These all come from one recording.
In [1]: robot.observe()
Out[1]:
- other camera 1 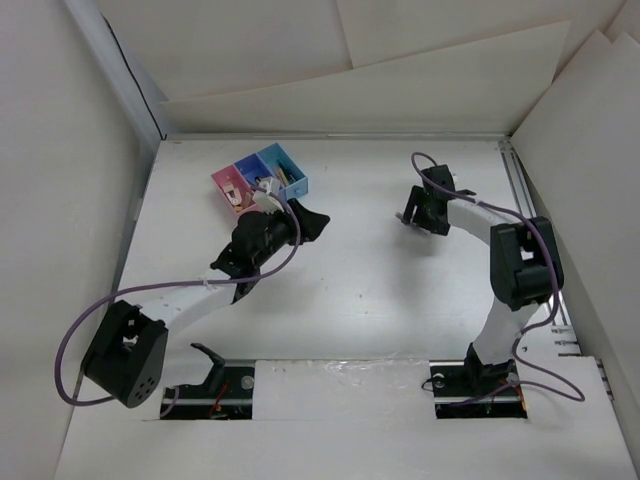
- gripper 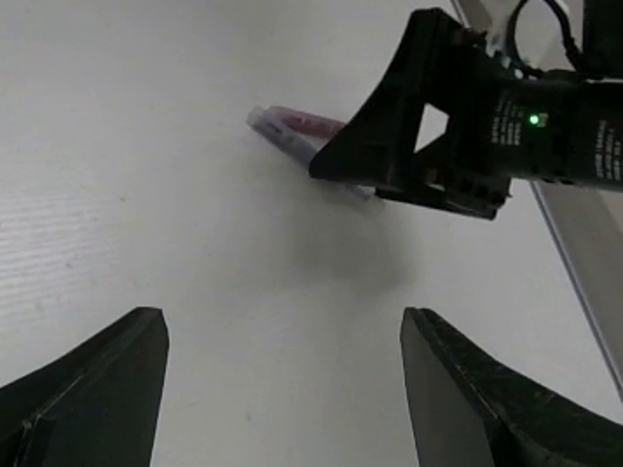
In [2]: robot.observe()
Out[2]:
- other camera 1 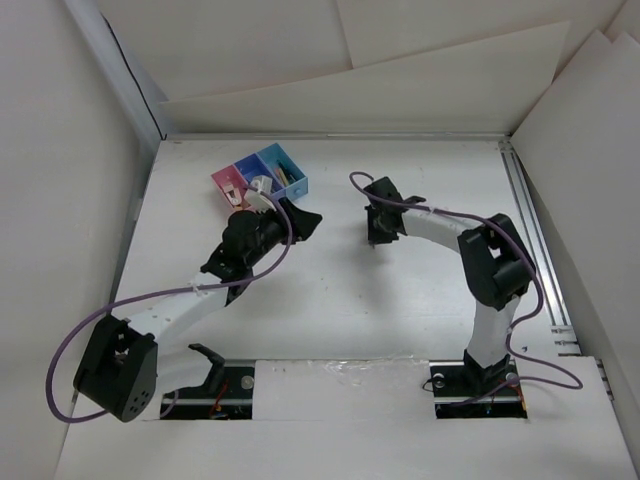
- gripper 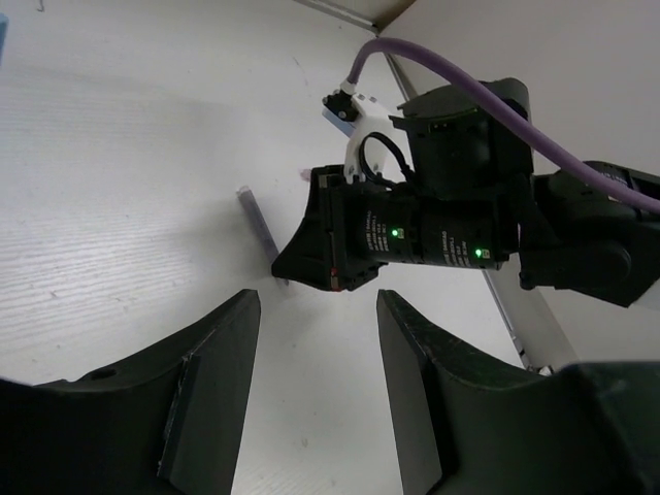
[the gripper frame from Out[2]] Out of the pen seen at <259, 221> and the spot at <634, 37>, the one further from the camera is the spot at <634, 37>.
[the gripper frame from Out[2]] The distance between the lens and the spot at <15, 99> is 11.3 inches.
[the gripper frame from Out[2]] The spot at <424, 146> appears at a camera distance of 9.1 inches.
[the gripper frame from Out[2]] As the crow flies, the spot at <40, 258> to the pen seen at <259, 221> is 7.3 inches.
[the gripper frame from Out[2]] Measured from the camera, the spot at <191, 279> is 13.0 inches away.
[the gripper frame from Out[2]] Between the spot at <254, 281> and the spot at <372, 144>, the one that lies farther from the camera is the spot at <254, 281>.
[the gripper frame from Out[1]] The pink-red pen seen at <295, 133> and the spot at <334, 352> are 5.7 inches apart.
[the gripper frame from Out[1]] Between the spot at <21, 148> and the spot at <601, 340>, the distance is 23.1 inches.
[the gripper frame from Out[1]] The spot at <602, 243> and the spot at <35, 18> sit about 23.9 inches from each other.
